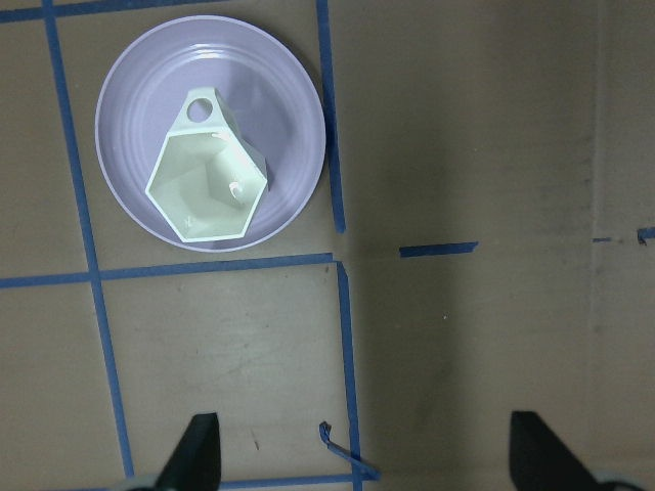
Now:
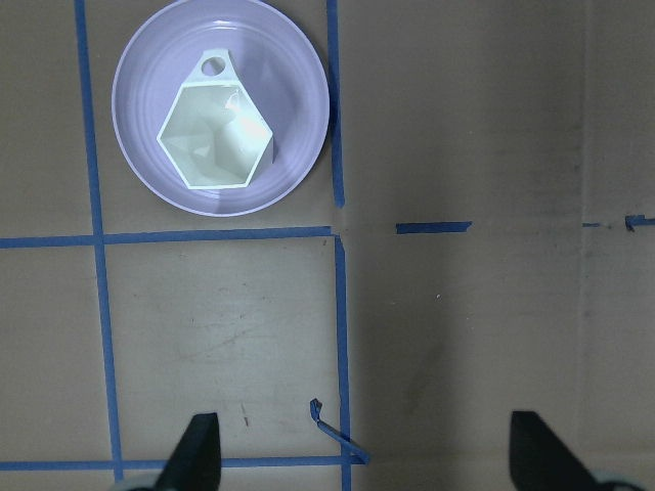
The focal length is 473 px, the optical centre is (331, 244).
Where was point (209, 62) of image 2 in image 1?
[195, 103]
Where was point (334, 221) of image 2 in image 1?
[335, 247]
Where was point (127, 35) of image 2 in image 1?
[105, 62]
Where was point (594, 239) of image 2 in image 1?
[604, 255]
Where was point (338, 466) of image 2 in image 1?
[349, 484]
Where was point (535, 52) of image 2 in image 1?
[543, 61]
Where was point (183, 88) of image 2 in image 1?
[169, 137]
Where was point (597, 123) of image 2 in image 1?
[608, 134]
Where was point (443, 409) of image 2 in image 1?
[452, 426]
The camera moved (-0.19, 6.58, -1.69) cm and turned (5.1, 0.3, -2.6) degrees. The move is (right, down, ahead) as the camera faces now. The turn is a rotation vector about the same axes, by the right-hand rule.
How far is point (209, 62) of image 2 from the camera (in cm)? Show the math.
Match in image 1: (195, 103)
Lens distortion: small
Without the rotation = (195, 103) rotated by (-5.1, -0.3, 2.6) degrees = (201, 142)
Shift in y = 142 − 62 = 80 px
Pixels from centre = 142 − 244 = -102 px
Depth = (focal length × move down − pixels from centre × move ahead) / shift = (473 × 6.58 − (-102) × (-1.69)) / 80 = (3112.34 − 172.38) / 80 = 2939.96 / 80 = 36.7 cm
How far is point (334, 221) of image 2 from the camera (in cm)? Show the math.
Match in image 1: (335, 247)
Lens distortion: small
Without the rotation = (335, 247) rotated by (-5.1, -0.3, 2.6) degrees = (331, 289)
Shift in y = 289 − 221 = 68 px
Pixels from centre = 289 − 244 = 45 px
Depth = (focal length × move down − pixels from centre × move ahead) / shift = (473 × 6.58 − 45 × (-1.69)) / 68 = (3112.34 − (-76.05)) / 68 = 3188.39 / 68 = 46.9 cm
